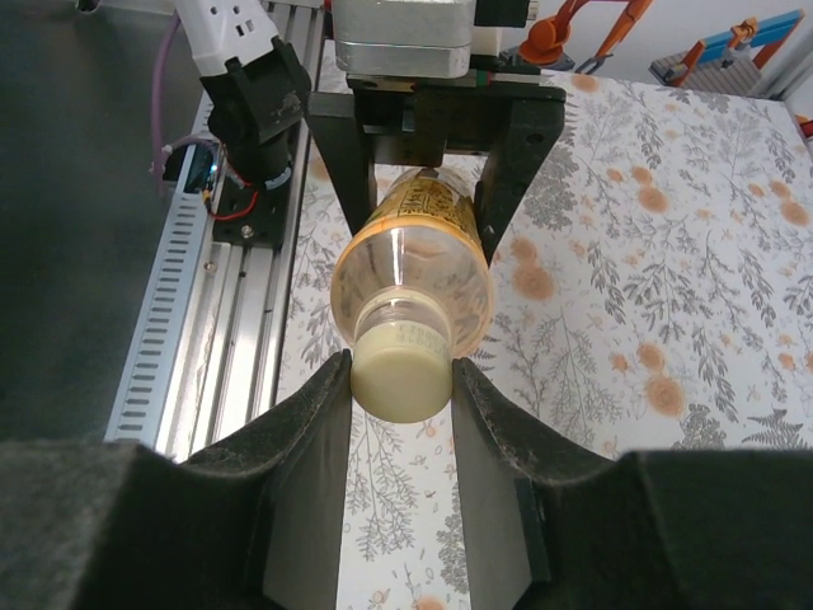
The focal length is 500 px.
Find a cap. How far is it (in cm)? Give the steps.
Location: (402, 361)
Opposite edges: (401, 320), (401, 422)
Size in the image = 422 - 320 = 102 px
Real size ≈ 3.0 cm
Depth = focal length * real size / size in the image = 500 * 3.0 / 102 = 14.7 cm
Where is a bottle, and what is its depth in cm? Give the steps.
Location: (410, 289)
Opposite edges: (334, 315), (489, 277)
Size in the image = sqrt((489 - 334)^2 + (315 - 277)^2) = 160 px
Real size ≈ 5.7 cm
Depth = focal length * real size / size in the image = 500 * 5.7 / 160 = 17.8 cm
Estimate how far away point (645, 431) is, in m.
0.478
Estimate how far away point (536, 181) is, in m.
0.612
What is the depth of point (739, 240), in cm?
61.5
